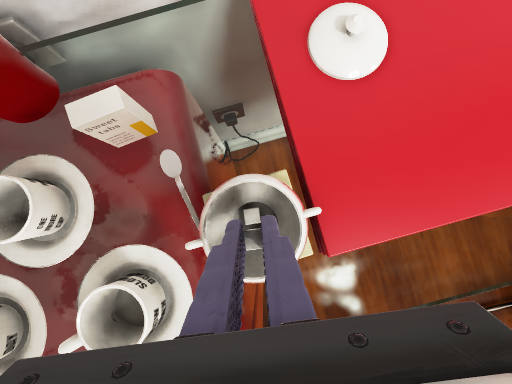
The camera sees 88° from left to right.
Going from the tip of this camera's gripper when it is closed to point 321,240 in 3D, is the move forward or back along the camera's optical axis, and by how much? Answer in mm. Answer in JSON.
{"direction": "forward", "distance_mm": 66}

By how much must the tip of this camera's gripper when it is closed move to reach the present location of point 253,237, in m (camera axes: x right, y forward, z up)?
(0.000, -0.006, -0.003)

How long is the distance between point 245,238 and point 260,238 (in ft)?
0.04

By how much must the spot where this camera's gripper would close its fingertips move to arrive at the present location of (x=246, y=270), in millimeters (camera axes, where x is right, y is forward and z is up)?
(-6, 29, -39)

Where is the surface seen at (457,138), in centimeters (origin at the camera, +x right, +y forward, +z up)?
(20.5, 26.9, 5.4)

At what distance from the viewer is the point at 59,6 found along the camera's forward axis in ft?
1.00

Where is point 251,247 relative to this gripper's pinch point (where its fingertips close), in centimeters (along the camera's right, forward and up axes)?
(-0.1, -0.7, -1.1)

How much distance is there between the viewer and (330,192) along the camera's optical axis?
27.0 centimetres

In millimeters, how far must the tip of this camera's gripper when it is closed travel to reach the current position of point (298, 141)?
117

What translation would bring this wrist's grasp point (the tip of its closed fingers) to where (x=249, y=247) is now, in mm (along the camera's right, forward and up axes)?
(-3, -6, -11)

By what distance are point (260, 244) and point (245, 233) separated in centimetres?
1.4

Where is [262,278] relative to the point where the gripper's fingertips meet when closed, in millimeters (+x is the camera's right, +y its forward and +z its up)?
(7, -3, -35)

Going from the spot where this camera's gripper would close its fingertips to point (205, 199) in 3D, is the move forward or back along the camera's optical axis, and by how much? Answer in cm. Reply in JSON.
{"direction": "forward", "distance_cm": 6.2}

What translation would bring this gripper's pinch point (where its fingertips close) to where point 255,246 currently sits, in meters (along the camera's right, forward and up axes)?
(0.002, -0.007, -0.010)

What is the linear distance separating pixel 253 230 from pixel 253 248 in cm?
1.3

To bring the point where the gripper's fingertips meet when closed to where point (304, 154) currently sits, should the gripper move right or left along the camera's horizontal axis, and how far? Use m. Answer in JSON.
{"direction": "right", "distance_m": 0.052}

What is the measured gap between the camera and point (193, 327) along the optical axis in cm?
9.2

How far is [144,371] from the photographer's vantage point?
0.06m

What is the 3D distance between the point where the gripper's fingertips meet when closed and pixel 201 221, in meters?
0.04

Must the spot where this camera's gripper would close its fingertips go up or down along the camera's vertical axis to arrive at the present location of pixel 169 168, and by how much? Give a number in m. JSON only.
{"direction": "up", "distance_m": 0.057}
